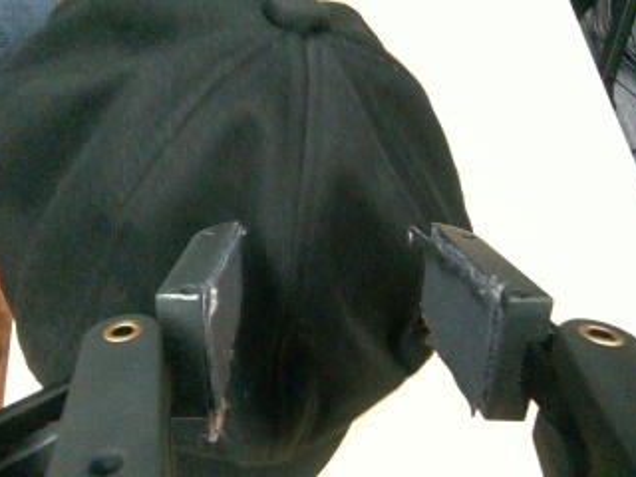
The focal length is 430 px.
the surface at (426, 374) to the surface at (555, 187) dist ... 24.1cm
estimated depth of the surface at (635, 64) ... 136.3cm
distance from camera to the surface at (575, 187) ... 45.8cm
